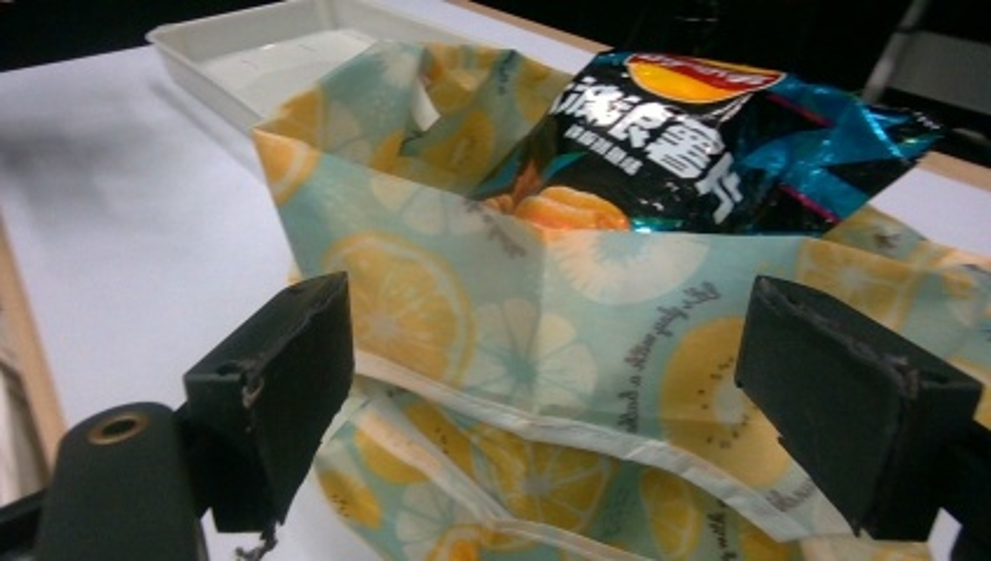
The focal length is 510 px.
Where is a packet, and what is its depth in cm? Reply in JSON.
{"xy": [678, 143], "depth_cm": 18.8}
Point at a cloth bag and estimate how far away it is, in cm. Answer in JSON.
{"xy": [548, 426], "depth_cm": 14.0}
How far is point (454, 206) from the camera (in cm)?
14.2
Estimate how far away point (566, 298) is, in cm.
14.7
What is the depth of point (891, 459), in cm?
6.4
